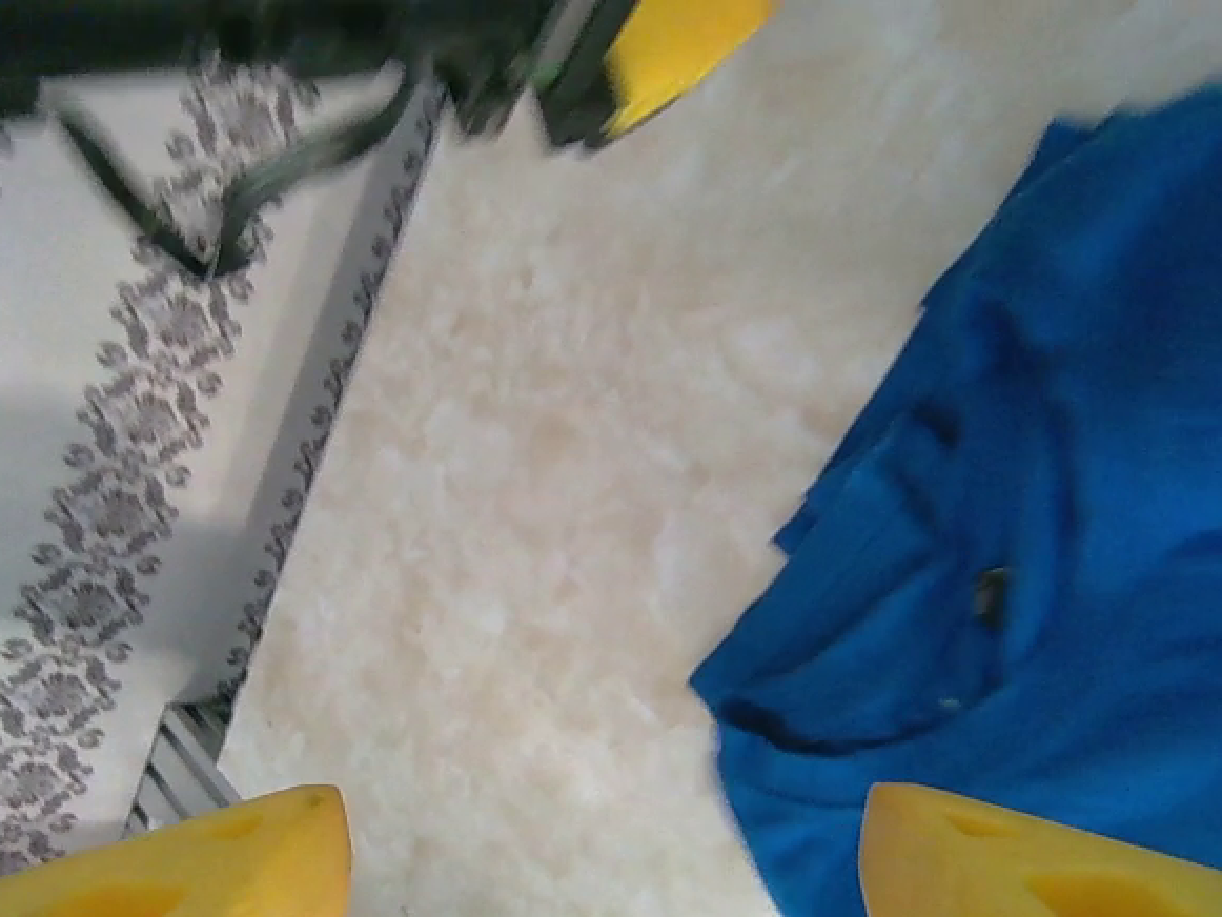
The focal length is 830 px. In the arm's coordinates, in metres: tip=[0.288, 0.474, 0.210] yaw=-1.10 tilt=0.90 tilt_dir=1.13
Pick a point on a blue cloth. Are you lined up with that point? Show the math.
Blue cloth: pixel (1065, 432)
Where the gripper would land if lowered straight down: (994, 746)
Offset right in the image: about 0.029 m
Offset up in the image: about 0.086 m
Image right, in the arm's axes = (cos(yaw), sin(yaw)) = (cos(-1.10), sin(-1.10)) = (0.454, -0.891)
Image up, in the arm's axes = (-sin(yaw), cos(yaw)) = (0.891, 0.454)
Move = offset right * image right + offset up * image up = 0.029 * (0.454, -0.891) + 0.086 * (0.891, 0.454) = (0.090, 0.013) m
New position = tip + move = (0.288, 0.474) + (0.090, 0.013) = (0.378, 0.487) m
Distance to move = sqrt(0.090^2 + 0.013^2) = 0.091 m
Lined up (within 0.02 m)? 0.091 >= 0.02, so no
